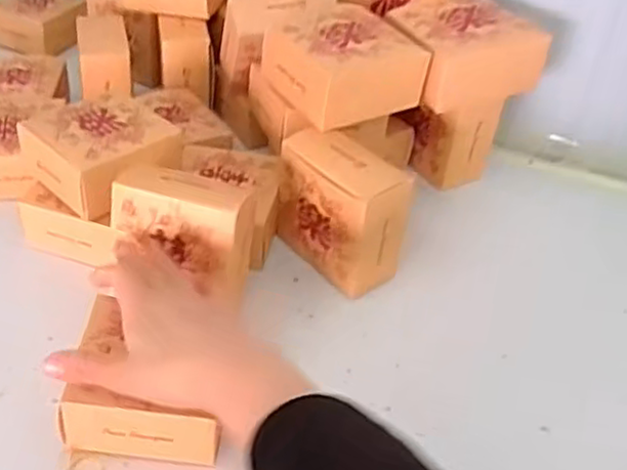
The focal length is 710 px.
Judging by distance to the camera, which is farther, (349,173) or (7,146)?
(7,146)

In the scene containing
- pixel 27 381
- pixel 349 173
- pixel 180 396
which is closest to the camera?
pixel 180 396

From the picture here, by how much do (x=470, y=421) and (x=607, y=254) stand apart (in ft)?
0.752

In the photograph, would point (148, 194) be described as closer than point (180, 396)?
No

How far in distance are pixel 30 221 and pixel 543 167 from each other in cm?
51.8

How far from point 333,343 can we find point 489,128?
0.275 m

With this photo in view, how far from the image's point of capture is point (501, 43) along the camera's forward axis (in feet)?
2.121

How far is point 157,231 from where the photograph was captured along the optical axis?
523mm

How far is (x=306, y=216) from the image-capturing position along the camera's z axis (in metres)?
0.599

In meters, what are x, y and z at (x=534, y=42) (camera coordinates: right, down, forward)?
(0.185, -0.165, 0.657)

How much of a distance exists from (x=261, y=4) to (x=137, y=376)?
0.413 metres

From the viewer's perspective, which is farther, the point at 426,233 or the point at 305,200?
the point at 426,233

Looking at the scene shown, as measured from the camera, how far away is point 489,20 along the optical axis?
0.658m

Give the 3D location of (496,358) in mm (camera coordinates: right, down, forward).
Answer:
(135, 94, 563)

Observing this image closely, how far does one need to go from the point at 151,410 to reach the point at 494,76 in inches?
16.63

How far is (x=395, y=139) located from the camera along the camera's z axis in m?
0.708

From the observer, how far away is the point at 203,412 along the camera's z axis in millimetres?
397

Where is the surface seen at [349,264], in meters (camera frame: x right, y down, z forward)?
(0.028, 0.024, 0.583)

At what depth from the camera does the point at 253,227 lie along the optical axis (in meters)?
0.559

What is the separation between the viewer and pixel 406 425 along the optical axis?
50.9cm

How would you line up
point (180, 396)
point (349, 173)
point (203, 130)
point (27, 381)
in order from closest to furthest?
point (180, 396) → point (27, 381) → point (349, 173) → point (203, 130)

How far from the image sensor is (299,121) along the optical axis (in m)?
0.622

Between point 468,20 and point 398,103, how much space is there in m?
0.096
